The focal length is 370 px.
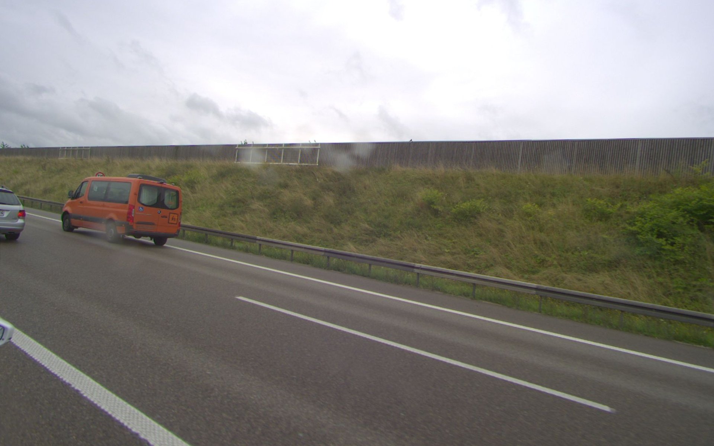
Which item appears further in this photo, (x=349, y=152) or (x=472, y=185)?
(x=349, y=152)

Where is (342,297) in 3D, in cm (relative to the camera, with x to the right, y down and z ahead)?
(-37, 145, 856)

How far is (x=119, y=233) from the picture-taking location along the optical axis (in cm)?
1295

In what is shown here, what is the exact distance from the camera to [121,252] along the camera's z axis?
1115 cm

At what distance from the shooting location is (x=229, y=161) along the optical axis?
34.8 metres

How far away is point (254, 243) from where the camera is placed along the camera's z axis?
69.4ft

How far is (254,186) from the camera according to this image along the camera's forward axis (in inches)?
1147

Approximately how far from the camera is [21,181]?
1888 inches

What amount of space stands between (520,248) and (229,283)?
12560 mm

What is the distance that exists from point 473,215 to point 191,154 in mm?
33735

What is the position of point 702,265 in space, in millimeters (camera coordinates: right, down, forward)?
(12298, 1127, 13137)

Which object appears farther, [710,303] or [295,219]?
[295,219]

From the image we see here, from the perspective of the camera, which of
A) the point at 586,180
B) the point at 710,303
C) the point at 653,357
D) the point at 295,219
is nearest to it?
the point at 653,357

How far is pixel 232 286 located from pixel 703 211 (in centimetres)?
1765

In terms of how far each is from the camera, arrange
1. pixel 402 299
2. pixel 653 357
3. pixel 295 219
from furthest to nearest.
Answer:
pixel 295 219 > pixel 402 299 > pixel 653 357

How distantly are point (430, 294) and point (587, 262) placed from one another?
738 cm

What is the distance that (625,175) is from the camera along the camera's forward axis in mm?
17893

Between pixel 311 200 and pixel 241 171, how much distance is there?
1175 cm

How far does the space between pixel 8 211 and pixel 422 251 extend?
1444cm

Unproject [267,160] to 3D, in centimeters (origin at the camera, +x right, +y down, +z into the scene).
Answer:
(-857, -656, 3446)

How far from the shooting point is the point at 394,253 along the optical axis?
709 inches

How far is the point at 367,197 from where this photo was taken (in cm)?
2352

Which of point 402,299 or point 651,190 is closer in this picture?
point 402,299
